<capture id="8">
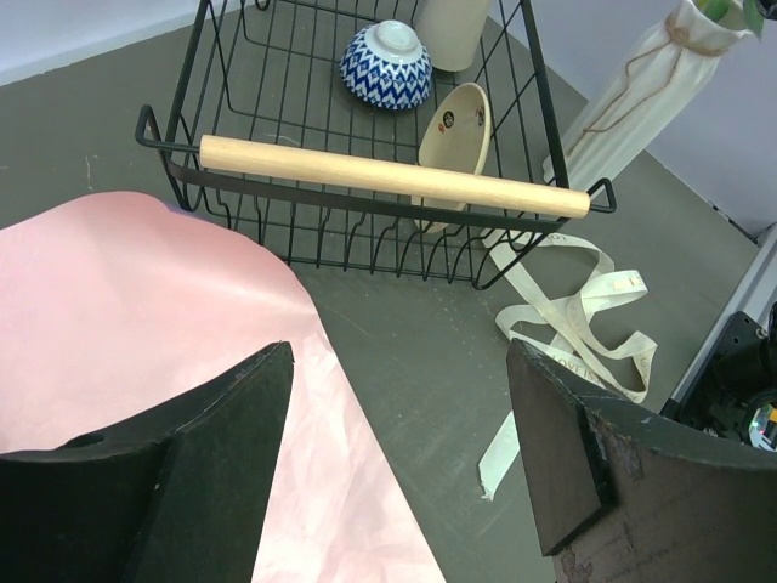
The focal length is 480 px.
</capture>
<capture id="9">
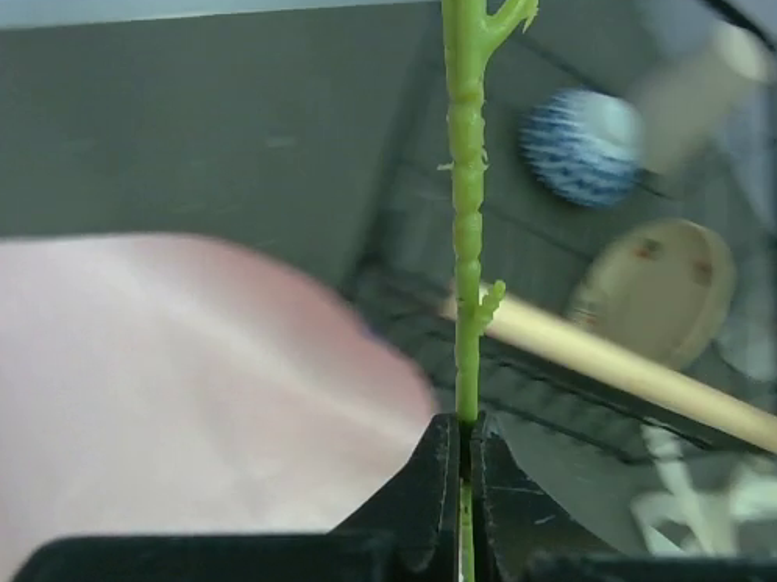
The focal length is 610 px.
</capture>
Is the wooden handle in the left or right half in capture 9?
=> Right
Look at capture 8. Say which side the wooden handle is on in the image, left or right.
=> Left
